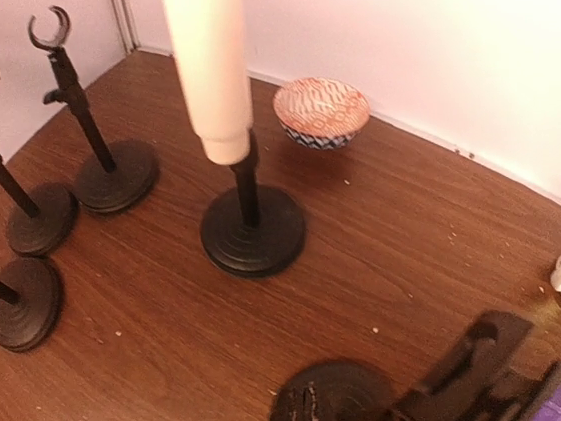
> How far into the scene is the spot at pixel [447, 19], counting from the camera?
33.8 cm
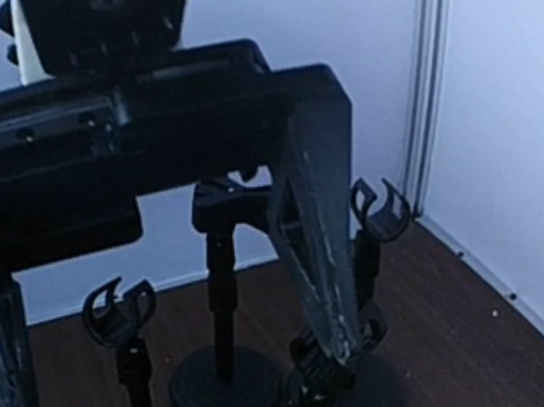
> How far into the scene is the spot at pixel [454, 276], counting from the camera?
73.8 cm
